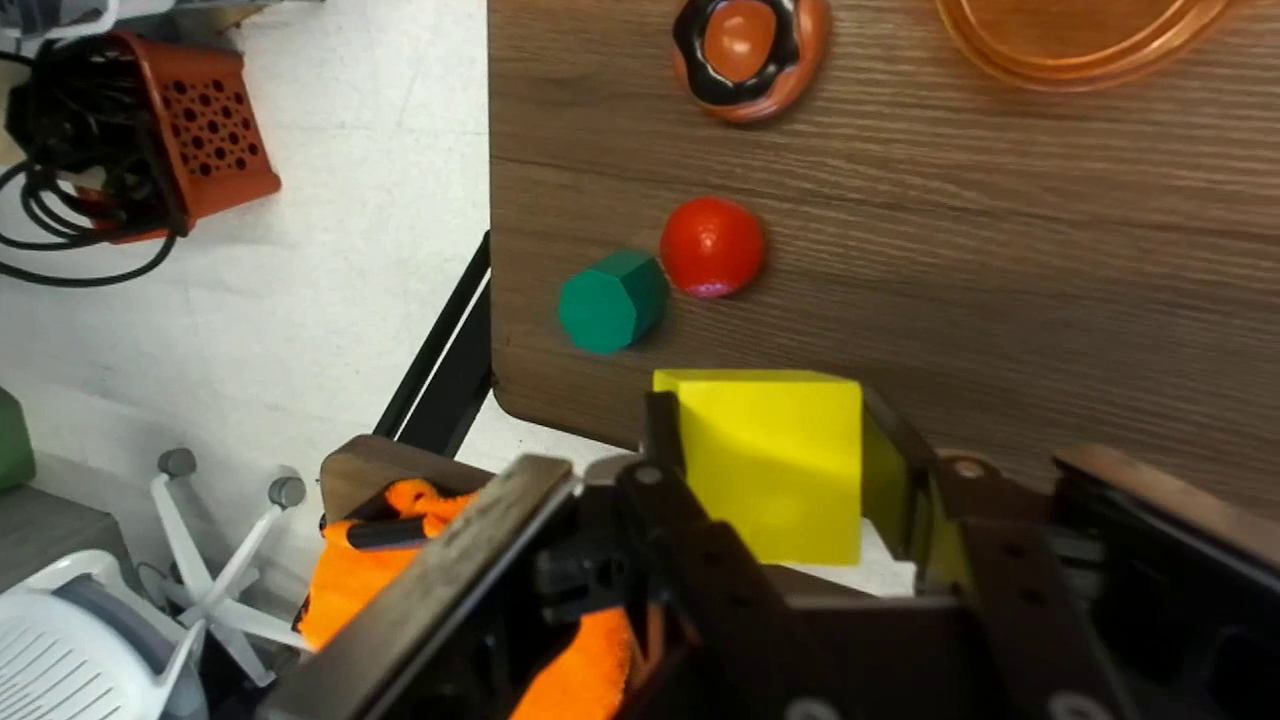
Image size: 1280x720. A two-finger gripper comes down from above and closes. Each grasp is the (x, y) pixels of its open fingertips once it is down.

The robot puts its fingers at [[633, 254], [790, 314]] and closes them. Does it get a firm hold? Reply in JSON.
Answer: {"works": false, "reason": "slips"}

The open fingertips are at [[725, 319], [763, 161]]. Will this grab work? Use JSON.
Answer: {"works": true}

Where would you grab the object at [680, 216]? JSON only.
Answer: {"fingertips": [[676, 179], [764, 296]]}

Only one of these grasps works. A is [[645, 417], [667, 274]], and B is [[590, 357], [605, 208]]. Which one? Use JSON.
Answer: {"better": "B", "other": "finger_hits_object"}

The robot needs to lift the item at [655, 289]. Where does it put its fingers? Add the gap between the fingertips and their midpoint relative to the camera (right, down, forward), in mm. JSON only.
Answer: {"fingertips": [[587, 241], [661, 346]], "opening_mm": 61, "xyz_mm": [-6, -31, 345]}

